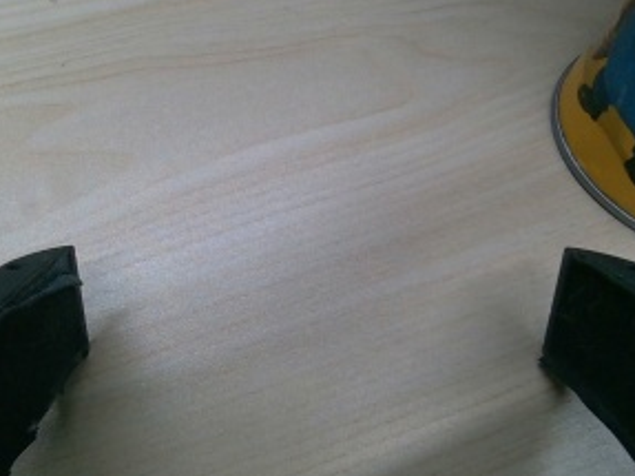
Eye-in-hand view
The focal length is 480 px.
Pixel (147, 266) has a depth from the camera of 10.0 cm.
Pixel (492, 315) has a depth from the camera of 10.4 cm.
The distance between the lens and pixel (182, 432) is 8.6 cm.
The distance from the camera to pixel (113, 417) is 8.6 cm.
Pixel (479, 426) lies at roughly 9.3 cm from the camera.
